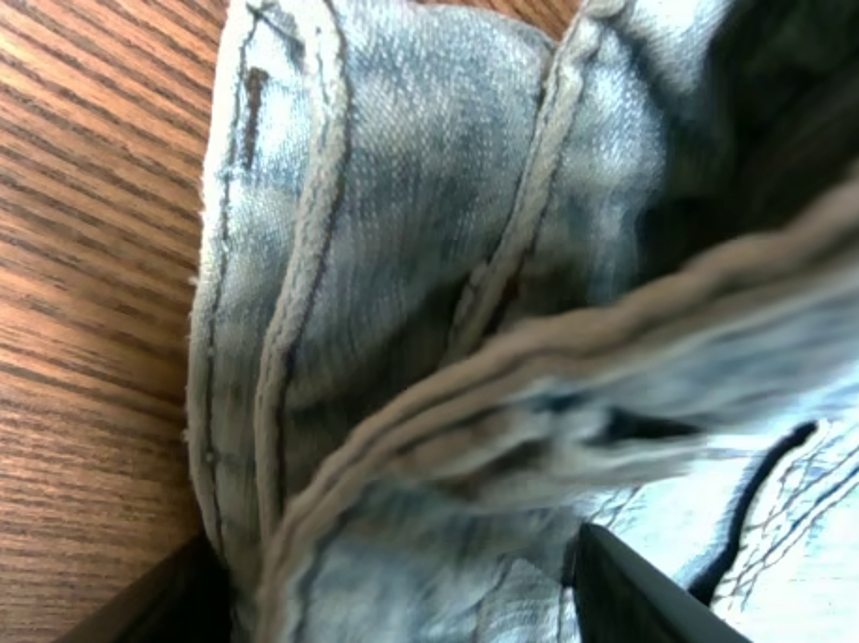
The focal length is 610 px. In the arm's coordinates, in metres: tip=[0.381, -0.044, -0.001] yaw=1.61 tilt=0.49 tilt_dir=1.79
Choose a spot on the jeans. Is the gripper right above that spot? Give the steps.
Jeans: pixel (604, 252)
Where the gripper would land: (402, 554)
Error right in the image ~ 0.032 m
Error up in the image ~ 0.046 m
Image right, in the arm's axes = (cos(yaw), sin(yaw)) = (cos(1.61), sin(1.61)) = (-0.039, 0.999)
Image up, in the arm's axes = (-sin(yaw), cos(yaw)) = (-0.999, -0.039)
Move = error right * image right + error up * image up = 0.032 * (-0.039, 0.999) + 0.046 * (-0.999, -0.039) = (-0.047, 0.030) m
Target = tip + move = (0.381, -0.044) + (-0.047, 0.030) = (0.334, -0.014) m
Distance to move = sqrt((-0.047)**2 + 0.030**2) = 0.056 m
Lined up (within 0.02 m)? 0.056 >= 0.02, so no
